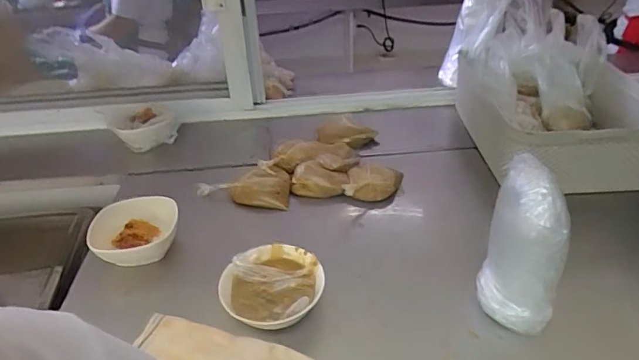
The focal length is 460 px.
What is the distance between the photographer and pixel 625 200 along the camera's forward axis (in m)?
0.814

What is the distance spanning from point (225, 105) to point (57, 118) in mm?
382

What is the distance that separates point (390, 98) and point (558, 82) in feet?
1.233

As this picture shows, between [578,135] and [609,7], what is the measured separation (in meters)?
2.041

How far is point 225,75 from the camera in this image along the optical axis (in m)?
1.098

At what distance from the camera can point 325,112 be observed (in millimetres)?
1160

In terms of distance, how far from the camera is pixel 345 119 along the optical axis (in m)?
1.119

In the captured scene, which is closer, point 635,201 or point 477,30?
point 635,201

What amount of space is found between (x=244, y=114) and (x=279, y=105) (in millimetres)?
87

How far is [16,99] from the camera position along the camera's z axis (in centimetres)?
110.3

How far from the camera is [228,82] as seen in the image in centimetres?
110.6

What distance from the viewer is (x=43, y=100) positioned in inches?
42.97

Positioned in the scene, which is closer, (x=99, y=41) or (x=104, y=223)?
(x=104, y=223)

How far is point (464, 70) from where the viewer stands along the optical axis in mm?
1078

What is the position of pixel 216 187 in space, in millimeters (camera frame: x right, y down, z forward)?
(-195, 15, 863)

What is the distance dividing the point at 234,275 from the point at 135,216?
9.56 inches

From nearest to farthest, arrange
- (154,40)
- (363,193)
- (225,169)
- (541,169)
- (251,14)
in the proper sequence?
(541,169)
(363,193)
(225,169)
(251,14)
(154,40)

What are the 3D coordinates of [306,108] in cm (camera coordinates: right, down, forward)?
(-3.3, -18.0, 114.7)

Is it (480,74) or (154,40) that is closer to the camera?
(480,74)

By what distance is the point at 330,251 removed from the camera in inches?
32.64

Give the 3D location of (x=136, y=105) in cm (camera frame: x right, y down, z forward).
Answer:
(-41.0, -16.8, 102.7)

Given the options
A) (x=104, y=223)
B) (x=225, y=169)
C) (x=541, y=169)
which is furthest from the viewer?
(x=225, y=169)

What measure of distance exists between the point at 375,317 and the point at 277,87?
752 millimetres
